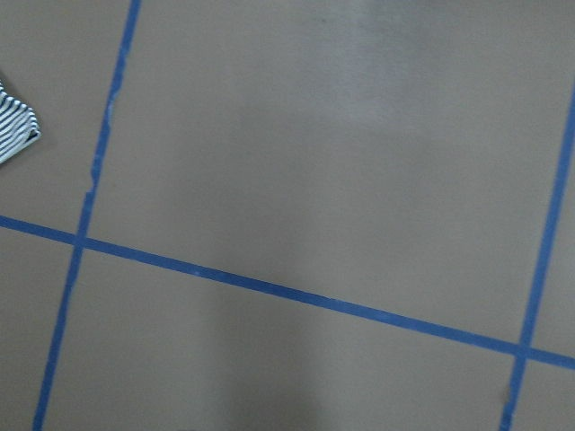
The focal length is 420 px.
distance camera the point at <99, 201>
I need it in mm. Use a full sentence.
The distance between the lens and the point at <99, 201> is 380 millimeters.

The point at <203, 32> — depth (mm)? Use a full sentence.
In this image, the depth of the point at <203, 32> is roughly 379 millimeters.

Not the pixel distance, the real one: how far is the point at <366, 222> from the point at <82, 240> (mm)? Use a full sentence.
In the real scene, the point at <366, 222> and the point at <82, 240> are separated by 258 millimeters, point to point.

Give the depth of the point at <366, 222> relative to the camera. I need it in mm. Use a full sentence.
The camera sees the point at <366, 222> at a depth of 365 millimeters.

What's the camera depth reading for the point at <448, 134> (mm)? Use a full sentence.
The camera sees the point at <448, 134> at a depth of 363 millimeters.

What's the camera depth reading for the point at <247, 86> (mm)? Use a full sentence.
Looking through the camera, the point at <247, 86> is about 375 millimeters away.

